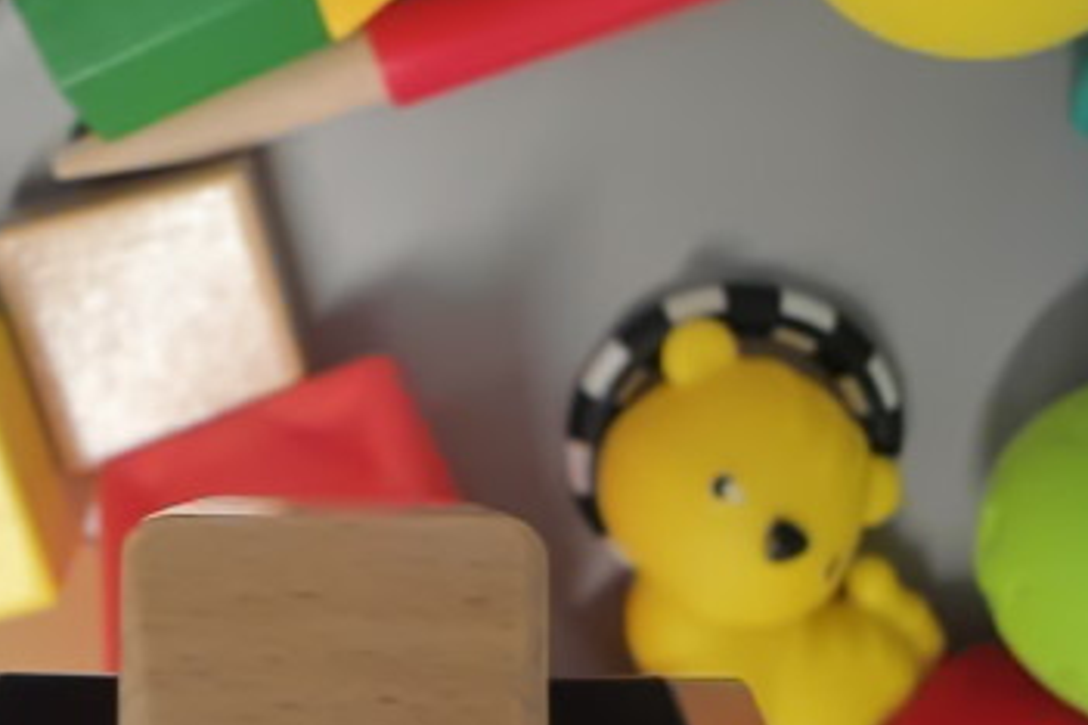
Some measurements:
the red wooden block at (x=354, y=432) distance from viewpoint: 10.1 in
